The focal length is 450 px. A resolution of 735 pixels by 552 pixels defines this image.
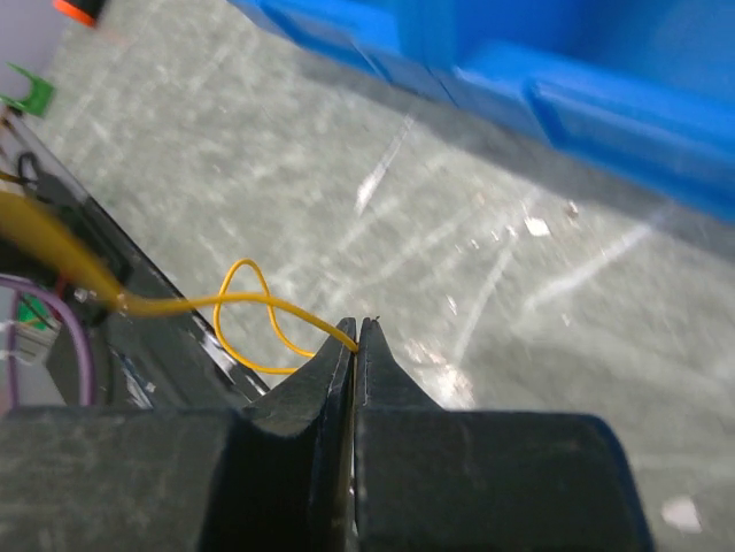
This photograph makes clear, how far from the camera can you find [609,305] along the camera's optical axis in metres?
0.160

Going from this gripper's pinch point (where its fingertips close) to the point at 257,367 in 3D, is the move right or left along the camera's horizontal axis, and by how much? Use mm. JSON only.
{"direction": "left", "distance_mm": 58}

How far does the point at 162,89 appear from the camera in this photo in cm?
36.0

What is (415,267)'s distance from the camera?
0.674 ft

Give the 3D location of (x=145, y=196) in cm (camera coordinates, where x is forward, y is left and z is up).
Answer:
(34.1, 17.6, 5.9)

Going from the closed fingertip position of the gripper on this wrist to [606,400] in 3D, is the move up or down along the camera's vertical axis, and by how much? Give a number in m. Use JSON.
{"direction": "down", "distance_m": 0.025}

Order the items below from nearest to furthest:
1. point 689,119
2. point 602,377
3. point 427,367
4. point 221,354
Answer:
point 689,119 → point 602,377 → point 427,367 → point 221,354

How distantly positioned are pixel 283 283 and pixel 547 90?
16.4 cm

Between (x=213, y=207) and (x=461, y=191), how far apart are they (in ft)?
0.562

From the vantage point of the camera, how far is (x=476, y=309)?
0.611 ft

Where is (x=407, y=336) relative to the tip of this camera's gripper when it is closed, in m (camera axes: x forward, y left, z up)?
(0.051, -0.019, -0.009)

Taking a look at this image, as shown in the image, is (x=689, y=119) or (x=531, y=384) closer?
(x=689, y=119)

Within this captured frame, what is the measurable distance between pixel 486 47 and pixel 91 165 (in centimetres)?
38.7

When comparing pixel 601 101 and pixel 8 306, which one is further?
pixel 8 306

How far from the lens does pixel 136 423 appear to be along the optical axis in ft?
0.108

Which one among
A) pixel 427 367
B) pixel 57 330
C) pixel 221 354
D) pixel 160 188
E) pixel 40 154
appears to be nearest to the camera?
pixel 427 367

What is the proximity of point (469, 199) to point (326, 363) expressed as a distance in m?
0.122

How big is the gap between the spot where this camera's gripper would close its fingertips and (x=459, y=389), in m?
0.059

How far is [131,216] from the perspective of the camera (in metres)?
0.345

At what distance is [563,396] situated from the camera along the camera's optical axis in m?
0.162

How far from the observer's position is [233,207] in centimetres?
28.2

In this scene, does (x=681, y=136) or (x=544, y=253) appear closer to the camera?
(x=681, y=136)

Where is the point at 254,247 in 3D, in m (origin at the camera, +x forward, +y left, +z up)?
(0.264, 0.072, 0.015)

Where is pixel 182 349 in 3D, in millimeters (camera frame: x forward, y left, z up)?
(279, 121, -46)

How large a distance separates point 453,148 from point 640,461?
14.3 centimetres

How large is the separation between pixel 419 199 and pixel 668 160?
4.27 inches

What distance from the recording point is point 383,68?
19.1cm
